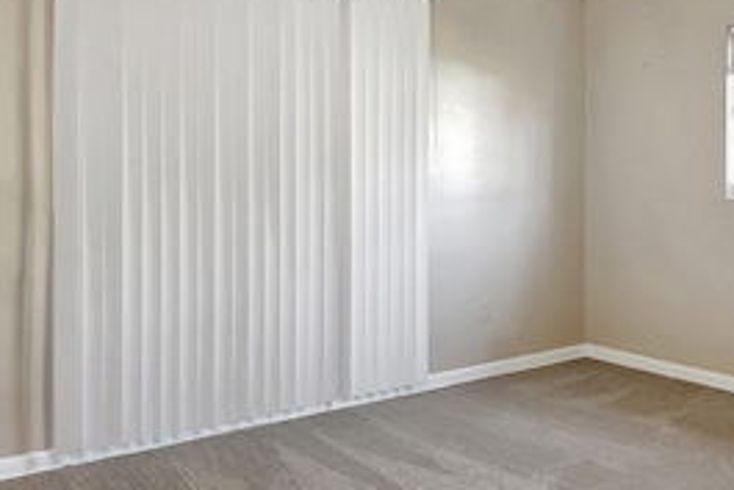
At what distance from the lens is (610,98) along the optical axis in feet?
16.6

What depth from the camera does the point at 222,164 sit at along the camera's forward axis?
3.79m

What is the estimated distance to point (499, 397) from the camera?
4422 millimetres

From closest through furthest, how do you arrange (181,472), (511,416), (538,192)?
1. (181,472)
2. (511,416)
3. (538,192)

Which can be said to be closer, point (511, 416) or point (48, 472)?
point (48, 472)

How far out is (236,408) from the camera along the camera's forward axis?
3936 millimetres

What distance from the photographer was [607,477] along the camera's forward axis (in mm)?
3283

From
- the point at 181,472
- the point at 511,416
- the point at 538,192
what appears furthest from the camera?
the point at 538,192

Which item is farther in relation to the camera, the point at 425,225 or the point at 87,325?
the point at 425,225

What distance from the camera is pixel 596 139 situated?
517 centimetres

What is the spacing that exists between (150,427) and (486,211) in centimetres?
221

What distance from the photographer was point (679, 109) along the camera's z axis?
464 centimetres

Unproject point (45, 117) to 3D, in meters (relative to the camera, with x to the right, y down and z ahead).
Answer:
(-1.29, -0.53, 3.41)

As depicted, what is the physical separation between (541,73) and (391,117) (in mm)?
1219

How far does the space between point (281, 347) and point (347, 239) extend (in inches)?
24.7

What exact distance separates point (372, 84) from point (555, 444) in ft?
6.50

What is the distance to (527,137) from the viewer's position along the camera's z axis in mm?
4958

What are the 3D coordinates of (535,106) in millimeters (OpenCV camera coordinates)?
(1054, -863, 4981)

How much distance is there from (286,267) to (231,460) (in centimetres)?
94

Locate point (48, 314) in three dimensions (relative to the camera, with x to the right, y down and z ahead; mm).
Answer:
(-1280, 270, 3465)

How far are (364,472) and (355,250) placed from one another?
121 cm

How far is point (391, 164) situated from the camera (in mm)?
4337
